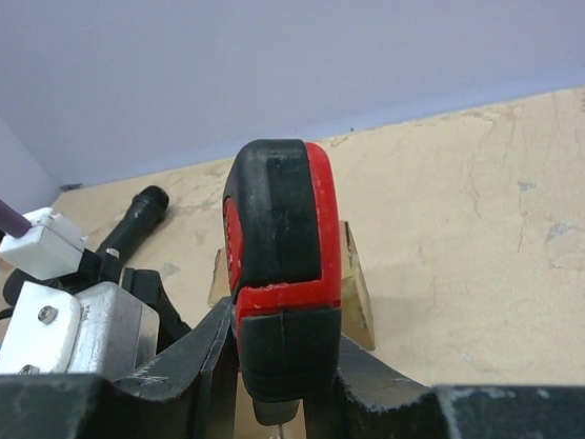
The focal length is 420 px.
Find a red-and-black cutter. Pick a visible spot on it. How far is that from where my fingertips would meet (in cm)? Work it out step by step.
Where the fingertips would meet: at (269, 308), depth ~ 14.9 cm
Red-and-black cutter: at (280, 207), depth ~ 6.7 cm
Forward = object depth - fingertip depth = 6.7 - 14.9 = -8.2 cm
Right of the fingertips ~ 0.3 cm
Down from the fingertips ~ -2.6 cm
Total distance = sqrt(forward**2 + right**2 + down**2) = sqrt((-8.2)**2 + 0.3**2 + (-2.6)**2) = 8.6 cm
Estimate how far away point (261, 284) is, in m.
0.068
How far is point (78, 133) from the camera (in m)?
0.745
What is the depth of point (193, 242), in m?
0.550
